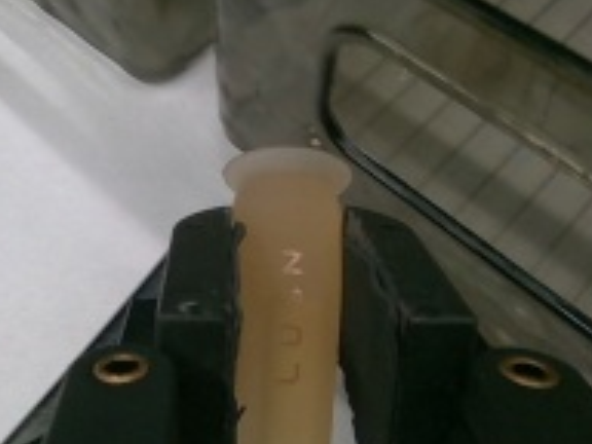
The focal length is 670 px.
Distance of the point at (423, 100) relative to the beige plastic handle near (285, 353)?
1. 10.9 centimetres
2. 17.6 centimetres
Answer: 1
Q: distance between the point at (408, 53) and the point at (497, 149)?
1. 34.4 centimetres
2. 16.2 centimetres
3. 7.6 centimetres
Answer: 3
How far apart, point to point, are the point at (399, 322) and the point at (380, 106)?
1. 7.6 centimetres
2. 11.2 centimetres
Answer: 2
Nearer to camera: the point at (41, 195), or the point at (399, 322)?
1. the point at (399, 322)
2. the point at (41, 195)
Answer: 1
Tell me: the point at (423, 100) or the beige plastic handle near (285, 353), which is nearer the camera?
1. the beige plastic handle near (285, 353)
2. the point at (423, 100)
Answer: 1
